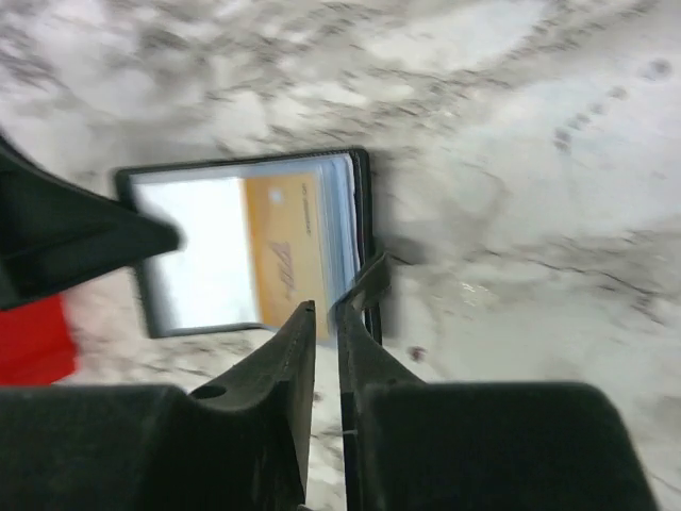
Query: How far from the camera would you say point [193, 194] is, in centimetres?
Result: 23.5
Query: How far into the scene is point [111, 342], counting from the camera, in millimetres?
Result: 362
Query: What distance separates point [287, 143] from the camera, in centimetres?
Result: 22.8
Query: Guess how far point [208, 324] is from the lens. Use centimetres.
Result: 25.7
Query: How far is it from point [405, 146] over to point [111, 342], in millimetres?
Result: 312
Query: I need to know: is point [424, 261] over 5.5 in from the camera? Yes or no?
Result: yes
